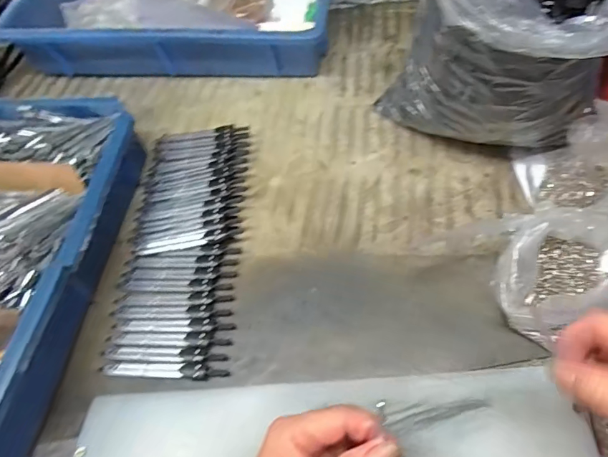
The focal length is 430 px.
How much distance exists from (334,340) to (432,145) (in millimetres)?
259

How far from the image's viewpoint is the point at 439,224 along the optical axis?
0.440 meters

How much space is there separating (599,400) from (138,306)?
1.264ft

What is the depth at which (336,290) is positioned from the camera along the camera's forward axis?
422 millimetres

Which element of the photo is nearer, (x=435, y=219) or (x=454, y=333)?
(x=454, y=333)

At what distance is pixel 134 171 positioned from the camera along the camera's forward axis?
1.674ft

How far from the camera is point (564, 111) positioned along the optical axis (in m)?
0.384

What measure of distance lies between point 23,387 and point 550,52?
473 millimetres

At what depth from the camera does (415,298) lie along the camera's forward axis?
404mm

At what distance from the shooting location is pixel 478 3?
31.1 cm

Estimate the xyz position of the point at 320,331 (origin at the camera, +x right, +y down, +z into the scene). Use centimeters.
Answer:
(1.7, 9.5, 40.2)

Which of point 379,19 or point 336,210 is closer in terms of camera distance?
point 336,210

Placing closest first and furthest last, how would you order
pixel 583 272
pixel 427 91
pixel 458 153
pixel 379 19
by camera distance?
1. pixel 583 272
2. pixel 427 91
3. pixel 458 153
4. pixel 379 19

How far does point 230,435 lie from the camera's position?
35.8 centimetres

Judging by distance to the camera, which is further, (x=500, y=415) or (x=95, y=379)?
(x=95, y=379)

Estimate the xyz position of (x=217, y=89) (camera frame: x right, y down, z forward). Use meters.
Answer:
(-0.114, -0.190, 0.605)

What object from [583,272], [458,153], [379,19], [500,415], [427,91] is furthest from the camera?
[379,19]

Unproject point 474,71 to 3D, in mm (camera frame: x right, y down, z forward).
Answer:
(152, -139, 367)

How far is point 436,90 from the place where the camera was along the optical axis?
42.1 cm

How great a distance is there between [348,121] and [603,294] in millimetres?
339

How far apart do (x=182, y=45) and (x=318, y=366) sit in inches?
16.87

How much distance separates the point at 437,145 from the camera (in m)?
0.500

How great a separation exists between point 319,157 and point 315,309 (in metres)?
0.192
